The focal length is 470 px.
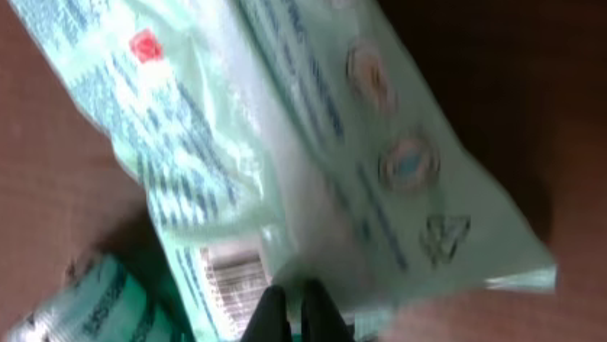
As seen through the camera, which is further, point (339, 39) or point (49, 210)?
point (49, 210)

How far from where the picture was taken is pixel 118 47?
0.284 ft

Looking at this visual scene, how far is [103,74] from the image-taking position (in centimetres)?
8.9

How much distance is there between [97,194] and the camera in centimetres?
12.8

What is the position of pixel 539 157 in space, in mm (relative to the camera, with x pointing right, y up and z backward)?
(52, 3, -107)

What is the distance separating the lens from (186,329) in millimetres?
119

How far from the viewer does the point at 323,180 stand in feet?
0.278

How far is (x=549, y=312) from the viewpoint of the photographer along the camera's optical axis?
0.116m

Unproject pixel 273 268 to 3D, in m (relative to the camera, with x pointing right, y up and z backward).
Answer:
(-0.006, -0.019, -0.091)

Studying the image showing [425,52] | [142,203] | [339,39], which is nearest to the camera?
[339,39]

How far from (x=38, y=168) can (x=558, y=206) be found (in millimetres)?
134

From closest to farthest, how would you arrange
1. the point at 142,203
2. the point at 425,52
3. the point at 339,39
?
1. the point at 339,39
2. the point at 425,52
3. the point at 142,203

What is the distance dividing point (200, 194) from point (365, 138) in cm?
3.5

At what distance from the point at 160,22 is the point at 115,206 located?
6.3 cm

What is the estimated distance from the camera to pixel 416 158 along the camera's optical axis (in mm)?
86

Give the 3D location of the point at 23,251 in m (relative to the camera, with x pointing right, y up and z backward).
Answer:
(-0.084, -0.024, -0.137)

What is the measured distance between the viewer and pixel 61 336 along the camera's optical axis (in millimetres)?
98

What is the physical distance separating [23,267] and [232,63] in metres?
0.104

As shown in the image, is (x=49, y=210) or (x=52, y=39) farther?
(x=49, y=210)

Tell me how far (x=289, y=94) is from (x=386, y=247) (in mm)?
33

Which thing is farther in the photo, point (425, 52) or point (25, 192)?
point (25, 192)

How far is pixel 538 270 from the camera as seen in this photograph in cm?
9.7
